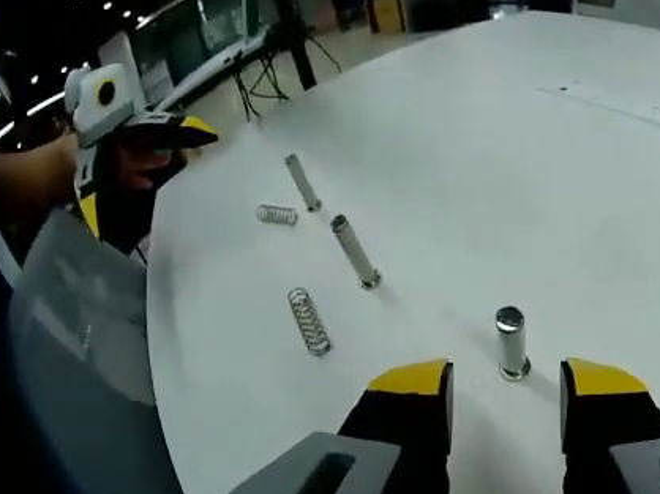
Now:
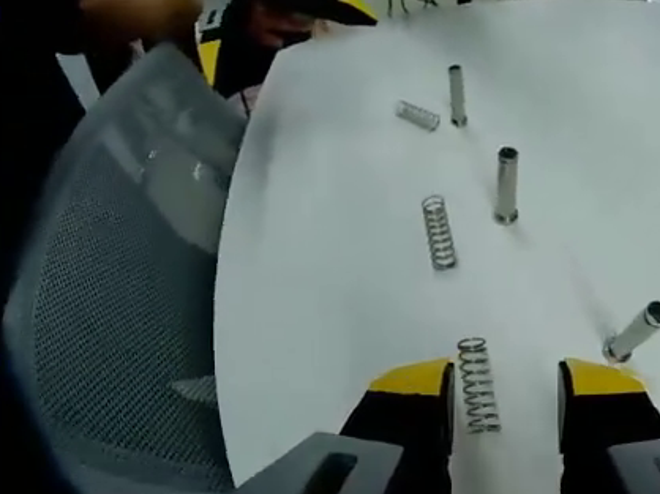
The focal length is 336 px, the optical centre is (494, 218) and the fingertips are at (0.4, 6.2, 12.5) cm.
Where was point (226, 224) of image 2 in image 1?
[153, 370]
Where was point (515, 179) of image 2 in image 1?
[357, 242]
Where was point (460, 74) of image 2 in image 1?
[298, 163]
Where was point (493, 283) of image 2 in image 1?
[372, 349]
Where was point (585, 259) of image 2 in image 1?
[453, 294]
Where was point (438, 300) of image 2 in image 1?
[324, 383]
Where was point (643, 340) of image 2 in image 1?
[522, 347]
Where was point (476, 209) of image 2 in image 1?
[344, 283]
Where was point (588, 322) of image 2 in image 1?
[475, 352]
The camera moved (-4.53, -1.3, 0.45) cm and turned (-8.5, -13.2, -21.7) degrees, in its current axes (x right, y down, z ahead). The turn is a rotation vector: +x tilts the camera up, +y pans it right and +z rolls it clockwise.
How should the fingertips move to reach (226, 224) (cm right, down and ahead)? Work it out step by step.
Match in image 1: (153, 370)
Lens distortion: too large to triangulate
Depth by eye ≈ 22.3 cm
Right of the camera ≈ -23.4 cm
Down from the camera ≈ 0.6 cm
Offset = (right, down, depth) - fingertips = (-23.4, 0.6, 22.3) - (0.4, 6.2, 12.5) = (-23.8, -5.6, 9.8) cm
Between the fingers? no
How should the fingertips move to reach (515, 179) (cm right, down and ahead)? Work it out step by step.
Match in image 1: (357, 242)
Lens distortion: too large to triangulate
Depth by eye ≈ 19.8 cm
Right of the camera = (x - centre x) × depth / focal length = (515 - 494) × 19.8 / 336 = 1.2 cm
Down from the camera = (y - centre y) × depth / focal length = (179 - 218) × 19.8 / 336 = -2.3 cm
Offset = (right, down, depth) - fingertips = (1.2, -2.3, 19.8) - (0.4, 6.2, 12.5) = (0.8, -8.5, 7.3) cm
Between the fingers? no
